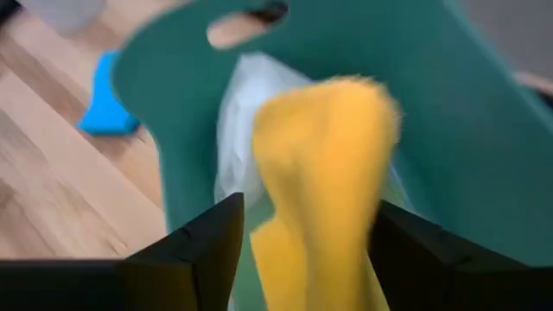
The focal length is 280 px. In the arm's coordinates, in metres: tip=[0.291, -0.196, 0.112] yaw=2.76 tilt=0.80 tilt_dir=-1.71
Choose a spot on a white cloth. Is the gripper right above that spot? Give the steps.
White cloth: at (238, 112)
Spot straight below the gripper: (328, 243)
Error right in the picture ≈ -0.047 m
Error up in the picture ≈ 0.075 m
Picture right, in the arm's axes = (cos(yaw), sin(yaw)) = (cos(2.76), sin(2.76)) = (-0.928, 0.372)
Picture up, in the arm's axes = (-sin(yaw), cos(yaw)) = (-0.372, -0.928)
Move = error right × picture right + error up × picture up = -0.047 × (-0.928, 0.372) + 0.075 × (-0.372, -0.928) = (0.016, -0.087) m
Goal = tip + move = (0.291, -0.196) + (0.016, -0.087) = (0.307, -0.283) m
Distance to move = √(0.016² + (-0.087)²) = 0.088 m
Lined up (within 0.02 m)? 0.088 ≥ 0.02, so no
